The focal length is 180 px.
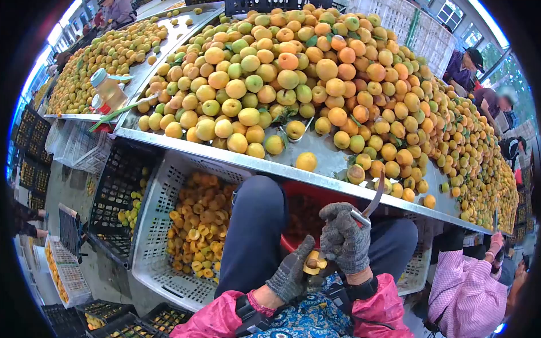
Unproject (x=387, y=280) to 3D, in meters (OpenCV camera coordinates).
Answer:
(0.225, 0.210, 0.230)

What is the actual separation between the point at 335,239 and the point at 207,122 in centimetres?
35.0

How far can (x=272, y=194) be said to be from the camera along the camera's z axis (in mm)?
341

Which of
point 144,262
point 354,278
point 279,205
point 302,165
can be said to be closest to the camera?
point 354,278

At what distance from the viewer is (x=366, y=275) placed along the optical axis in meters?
0.23

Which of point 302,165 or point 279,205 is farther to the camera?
point 302,165

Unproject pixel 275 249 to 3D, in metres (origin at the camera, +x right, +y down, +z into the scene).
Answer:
(0.010, 0.164, 0.334)

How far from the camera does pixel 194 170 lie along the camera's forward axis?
74.5 centimetres

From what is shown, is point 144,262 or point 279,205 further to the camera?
point 144,262

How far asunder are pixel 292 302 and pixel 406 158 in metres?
0.48

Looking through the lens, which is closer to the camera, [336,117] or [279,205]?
[279,205]

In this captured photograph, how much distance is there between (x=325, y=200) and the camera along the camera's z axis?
81.1cm

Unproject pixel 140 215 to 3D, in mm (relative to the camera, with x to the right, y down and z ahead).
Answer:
(-475, 158, 492)

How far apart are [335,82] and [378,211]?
491 mm

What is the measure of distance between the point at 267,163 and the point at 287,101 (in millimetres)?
168

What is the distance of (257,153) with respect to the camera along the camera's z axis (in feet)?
1.30

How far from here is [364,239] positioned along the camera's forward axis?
21.9 centimetres

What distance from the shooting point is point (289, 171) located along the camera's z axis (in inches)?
14.58

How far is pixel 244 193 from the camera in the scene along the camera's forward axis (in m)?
0.34

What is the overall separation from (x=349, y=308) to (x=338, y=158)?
36.6 centimetres

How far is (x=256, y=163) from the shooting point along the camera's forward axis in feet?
1.22

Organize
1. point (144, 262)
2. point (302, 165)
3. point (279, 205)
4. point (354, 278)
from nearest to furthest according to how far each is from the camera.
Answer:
point (354, 278), point (279, 205), point (302, 165), point (144, 262)

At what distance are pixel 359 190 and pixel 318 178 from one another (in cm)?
10.8
